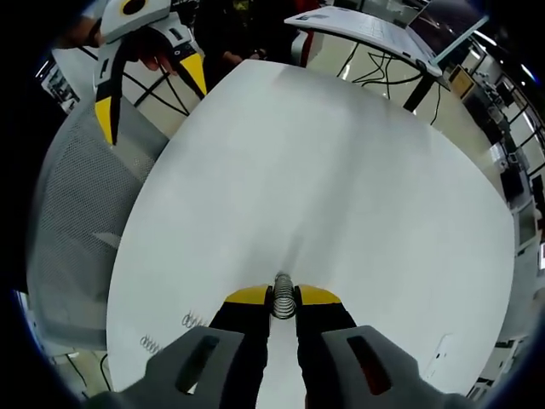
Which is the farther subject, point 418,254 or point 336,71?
point 336,71

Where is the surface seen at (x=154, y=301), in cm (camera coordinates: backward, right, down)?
(-17.1, -16.4, 12.2)

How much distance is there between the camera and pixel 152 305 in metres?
0.169

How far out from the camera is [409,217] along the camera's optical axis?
0.216m

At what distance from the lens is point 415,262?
0.197 metres

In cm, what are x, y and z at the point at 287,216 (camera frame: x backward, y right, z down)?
(-21.1, 0.9, 1.0)

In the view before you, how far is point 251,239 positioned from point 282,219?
43mm

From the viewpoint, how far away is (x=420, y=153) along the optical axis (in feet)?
0.834

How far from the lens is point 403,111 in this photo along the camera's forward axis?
11.33 inches

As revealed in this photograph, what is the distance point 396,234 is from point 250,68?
416mm

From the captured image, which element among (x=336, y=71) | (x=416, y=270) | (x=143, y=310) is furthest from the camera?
(x=336, y=71)

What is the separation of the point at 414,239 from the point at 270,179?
0.734 ft

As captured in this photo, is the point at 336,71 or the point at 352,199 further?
the point at 336,71

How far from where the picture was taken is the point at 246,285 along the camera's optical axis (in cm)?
18.6

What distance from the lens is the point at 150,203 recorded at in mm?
209

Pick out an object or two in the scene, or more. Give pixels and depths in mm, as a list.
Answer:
- spring [283,296]: 105 mm

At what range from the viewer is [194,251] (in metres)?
0.194

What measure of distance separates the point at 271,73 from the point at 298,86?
71 millimetres
